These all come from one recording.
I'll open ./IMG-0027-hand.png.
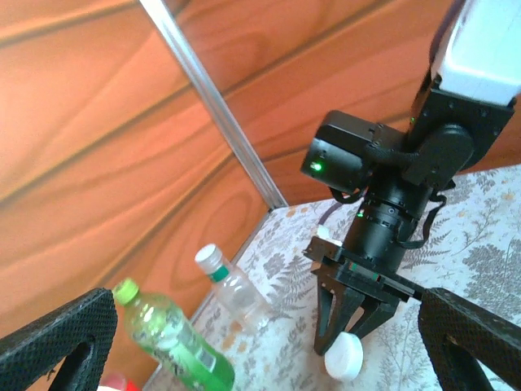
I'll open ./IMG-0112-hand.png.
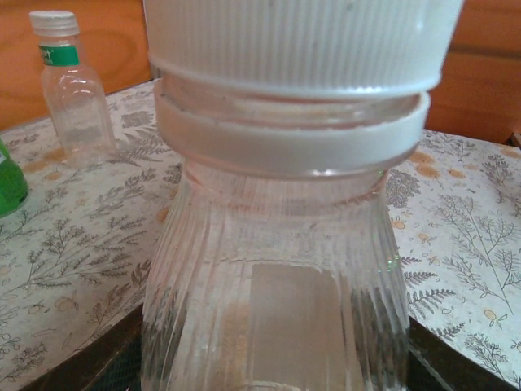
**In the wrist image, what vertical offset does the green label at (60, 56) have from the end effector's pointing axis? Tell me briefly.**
Go 5.7 centimeters up.

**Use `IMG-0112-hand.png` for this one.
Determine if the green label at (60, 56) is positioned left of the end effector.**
yes

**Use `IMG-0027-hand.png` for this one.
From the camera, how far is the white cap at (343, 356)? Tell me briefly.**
Maybe 27.3 centimeters.

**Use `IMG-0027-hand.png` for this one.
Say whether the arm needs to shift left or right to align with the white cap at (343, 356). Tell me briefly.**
Easy: right.

